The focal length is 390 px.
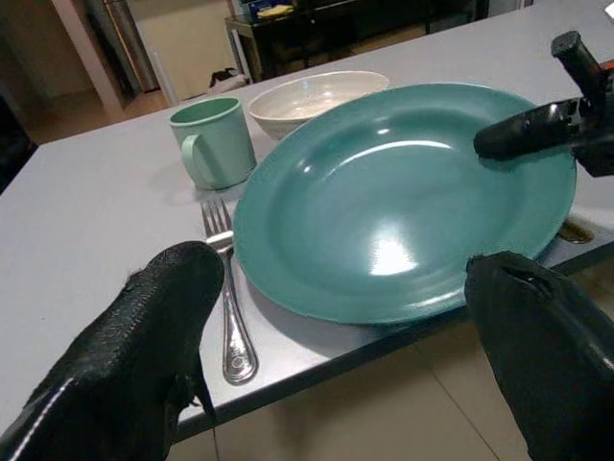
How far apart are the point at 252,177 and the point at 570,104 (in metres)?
0.229

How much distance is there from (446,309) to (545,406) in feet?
0.430

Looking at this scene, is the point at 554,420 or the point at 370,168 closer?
the point at 554,420

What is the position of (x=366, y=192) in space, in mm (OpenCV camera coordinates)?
(45, -31, 313)

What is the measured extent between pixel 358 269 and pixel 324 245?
0.036 m

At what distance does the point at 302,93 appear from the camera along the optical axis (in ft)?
1.665

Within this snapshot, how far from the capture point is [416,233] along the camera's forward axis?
267 millimetres

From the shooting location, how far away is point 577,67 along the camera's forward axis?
0.207 metres

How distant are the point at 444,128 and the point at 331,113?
0.099 metres

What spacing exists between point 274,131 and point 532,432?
1.173 ft

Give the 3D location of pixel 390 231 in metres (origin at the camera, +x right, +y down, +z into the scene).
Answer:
(0.057, 0.000, 0.276)

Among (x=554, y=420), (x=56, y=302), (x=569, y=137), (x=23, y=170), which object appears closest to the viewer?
(x=554, y=420)

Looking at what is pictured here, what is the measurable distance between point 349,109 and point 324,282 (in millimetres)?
171

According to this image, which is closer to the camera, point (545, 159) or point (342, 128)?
point (545, 159)

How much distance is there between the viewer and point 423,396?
2.769 ft

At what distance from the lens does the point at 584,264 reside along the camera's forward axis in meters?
0.247

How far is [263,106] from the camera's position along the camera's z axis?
1.554 ft

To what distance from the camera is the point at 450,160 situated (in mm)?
299

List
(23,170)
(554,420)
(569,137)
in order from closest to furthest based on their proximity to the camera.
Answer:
(554,420), (569,137), (23,170)

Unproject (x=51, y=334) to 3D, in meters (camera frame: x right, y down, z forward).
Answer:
(-0.195, 0.077, 0.293)

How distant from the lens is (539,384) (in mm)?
71

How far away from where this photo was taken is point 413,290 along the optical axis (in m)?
0.226

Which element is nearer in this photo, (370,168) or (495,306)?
(495,306)
